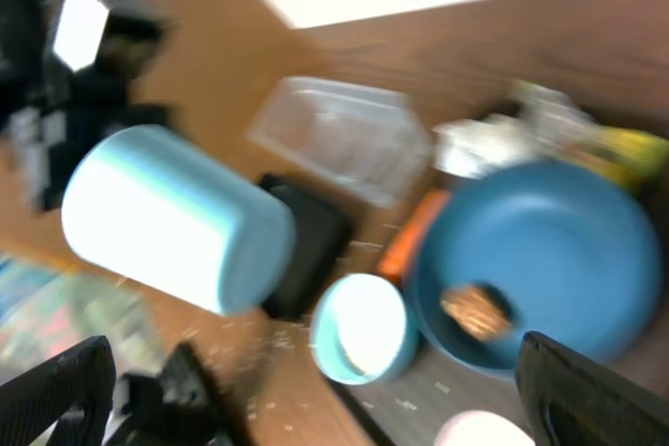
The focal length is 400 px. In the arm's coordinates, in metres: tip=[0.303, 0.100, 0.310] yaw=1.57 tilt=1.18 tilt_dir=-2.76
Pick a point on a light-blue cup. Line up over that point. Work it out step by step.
Light-blue cup: pixel (362, 297)
Going straight down, the gripper lands: below the picture
Gap right in the picture ≈ -0.190 m
Gap up in the picture ≈ 0.166 m
Picture right, in the arm's axes = (cos(yaw), sin(yaw)) = (cos(1.57), sin(1.57)) = (0.001, 1.000)
Picture up, in the arm's axes = (-sin(yaw), cos(yaw)) = (-1.000, 0.001)
Move = gap right × picture right + gap up × picture up = -0.190 × (0.001, 1.000) + 0.166 × (-1.000, 0.001) = (-0.166, -0.190) m
Target = tip + move = (0.303, 0.100) + (-0.166, -0.190) = (0.137, -0.090) m
Length of the move = √((-0.166)² + (-0.190)²) = 0.252 m
Lined up to begin with (within 0.02 m)? 0.252 ≥ 0.02, so no
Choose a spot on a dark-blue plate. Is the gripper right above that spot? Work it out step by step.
Dark-blue plate: pixel (540, 233)
Going straight down, the gripper lands: below the picture
Gap right in the picture ≈ 0.004 m
Gap up in the picture ≈ 0.187 m
Picture right, in the arm's axes = (cos(yaw), sin(yaw)) = (cos(1.57), sin(1.57)) = (0.001, 1.000)
Picture up, in the arm's axes = (-sin(yaw), cos(yaw)) = (-1.000, 0.001)
Move = gap right × picture right + gap up × picture up = 0.004 × (0.001, 1.000) + 0.187 × (-1.000, 0.001) = (-0.187, 0.004) m
Target = tip + move = (0.303, 0.100) + (-0.187, 0.004) = (0.116, 0.104) m
Length of the move = √((-0.187)² + 0.004²) = 0.187 m
Lined up (within 0.02 m)? 0.187 ≥ 0.02, so no
